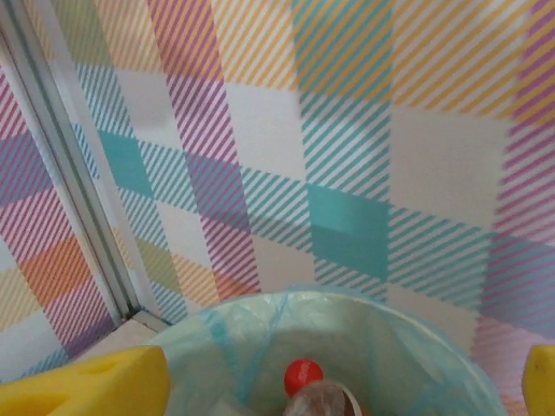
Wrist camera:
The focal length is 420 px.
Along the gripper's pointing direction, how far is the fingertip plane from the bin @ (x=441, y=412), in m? Approximately 0.139 m.
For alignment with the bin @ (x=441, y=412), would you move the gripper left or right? Right.
